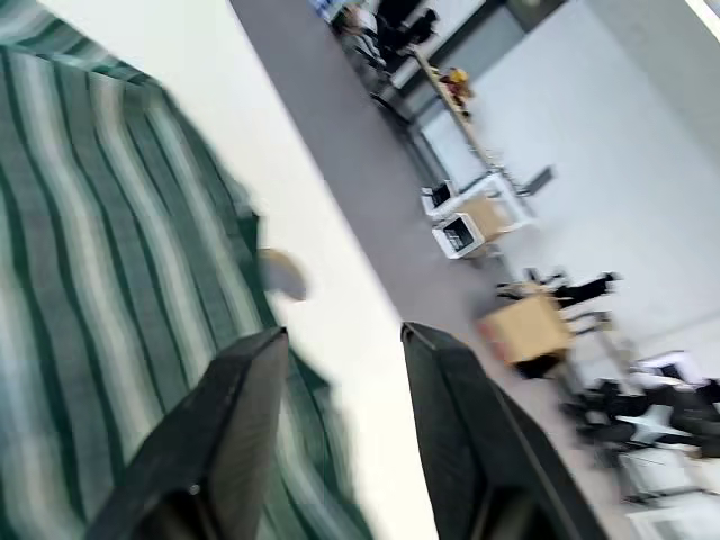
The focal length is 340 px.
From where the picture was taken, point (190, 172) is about 27.4 centimeters away.
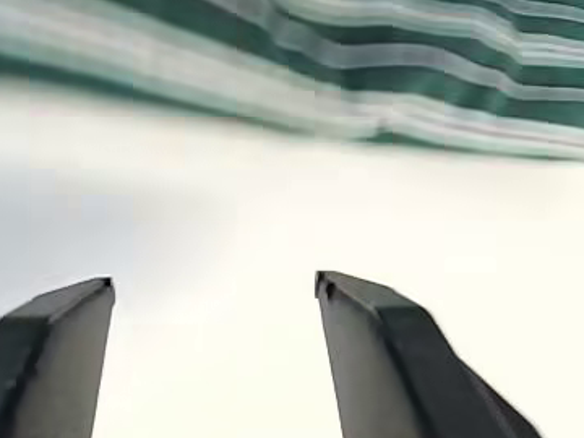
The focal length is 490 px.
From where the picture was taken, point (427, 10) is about 19.7 centimeters away.
